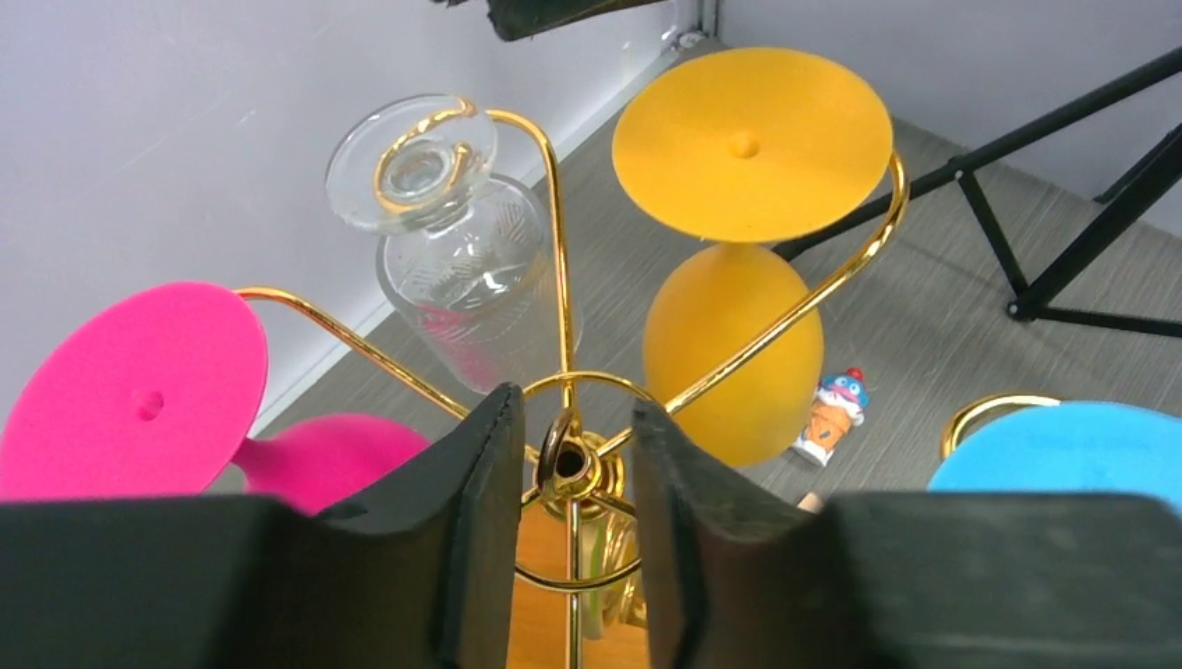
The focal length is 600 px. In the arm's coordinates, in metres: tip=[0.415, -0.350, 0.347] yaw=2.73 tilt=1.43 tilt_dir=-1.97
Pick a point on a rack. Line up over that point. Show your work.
Rack: pixel (568, 462)
Where the gripper would land: (579, 414)
Error right in the image ≈ -0.004 m
Error up in the image ≈ -0.009 m
Image right, in the arm's axes = (cos(yaw), sin(yaw)) = (cos(2.73), sin(2.73)) = (-0.916, 0.400)
Image up, in the arm's axes = (-sin(yaw), cos(yaw)) = (-0.400, -0.916)
Move = error right × image right + error up × image up = -0.004 × (-0.916, 0.400) + (-0.009) × (-0.400, -0.916) = (0.007, 0.007) m
Goal = tip + move = (0.415, -0.350) + (0.007, 0.007) = (0.422, -0.343) m
Length of the move = √(0.007² + 0.007²) = 0.010 m
Lined up before moving (within 0.02 m)? 0.010 < 0.02, so yes
